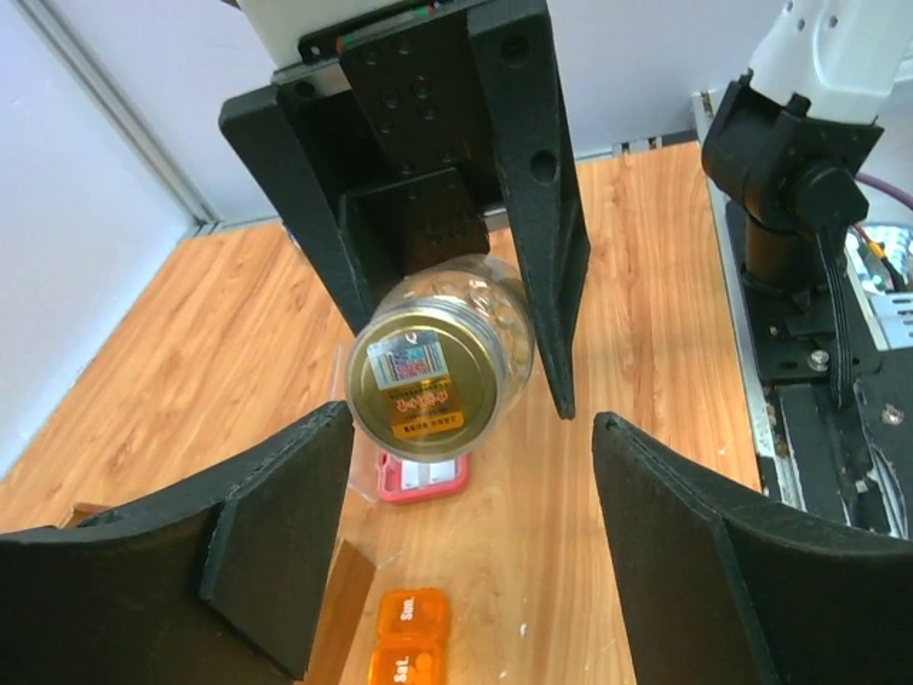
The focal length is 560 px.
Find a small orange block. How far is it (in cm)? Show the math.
Position in the image: (407, 632)
Edge pixels: (377, 634), (446, 640)
Span in pixels = sqrt((446 - 377)^2 + (640 - 634)^2) = 69 px
Real span: about 4.1 cm
Distance = focal length * real span / span in pixels = 560 * 4.1 / 69 = 33.3 cm
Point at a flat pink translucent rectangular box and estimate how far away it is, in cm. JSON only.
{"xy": [424, 480], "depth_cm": 40.1}
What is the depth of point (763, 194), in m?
0.322
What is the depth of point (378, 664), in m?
0.311
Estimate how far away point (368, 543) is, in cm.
38.9
